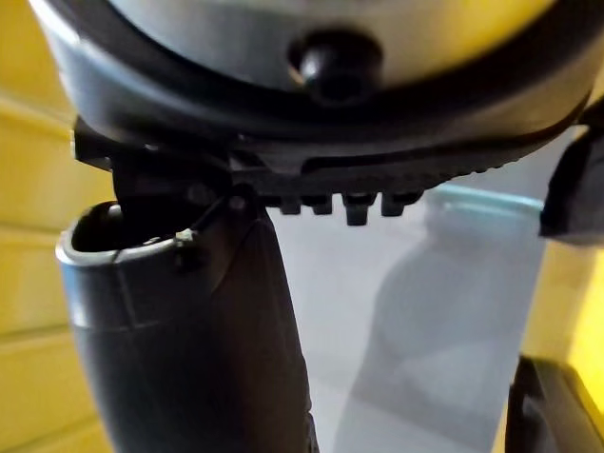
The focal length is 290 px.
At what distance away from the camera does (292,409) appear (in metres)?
0.071

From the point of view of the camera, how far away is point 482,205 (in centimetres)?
15.0

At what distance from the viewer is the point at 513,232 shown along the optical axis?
0.520ft

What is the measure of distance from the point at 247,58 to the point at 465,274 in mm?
165

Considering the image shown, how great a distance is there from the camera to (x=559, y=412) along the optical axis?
0.060m

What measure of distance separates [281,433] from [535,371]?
2.68 inches

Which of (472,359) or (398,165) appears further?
(472,359)

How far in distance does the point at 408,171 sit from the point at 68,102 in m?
0.145

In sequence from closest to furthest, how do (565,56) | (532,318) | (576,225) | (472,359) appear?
(565,56)
(576,225)
(532,318)
(472,359)

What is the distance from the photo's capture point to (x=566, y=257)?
0.271 feet

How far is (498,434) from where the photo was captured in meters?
0.106

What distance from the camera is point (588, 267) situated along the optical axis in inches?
2.81

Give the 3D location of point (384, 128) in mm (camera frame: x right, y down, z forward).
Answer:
(18, -21, 61)

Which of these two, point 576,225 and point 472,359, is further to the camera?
point 472,359

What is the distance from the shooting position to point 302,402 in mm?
75

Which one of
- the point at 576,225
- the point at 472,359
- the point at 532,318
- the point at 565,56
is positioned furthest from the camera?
the point at 472,359

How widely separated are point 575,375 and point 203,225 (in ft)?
0.291

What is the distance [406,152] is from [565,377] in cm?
6.6

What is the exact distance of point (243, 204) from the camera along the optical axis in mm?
61

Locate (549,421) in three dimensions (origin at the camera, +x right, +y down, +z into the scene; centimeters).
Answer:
(5.5, 4.3, 6.1)

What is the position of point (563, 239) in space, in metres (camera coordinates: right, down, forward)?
(0.073, 0.004, 0.078)

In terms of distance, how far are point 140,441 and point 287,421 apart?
0.035 m

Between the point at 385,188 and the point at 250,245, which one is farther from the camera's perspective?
the point at 385,188
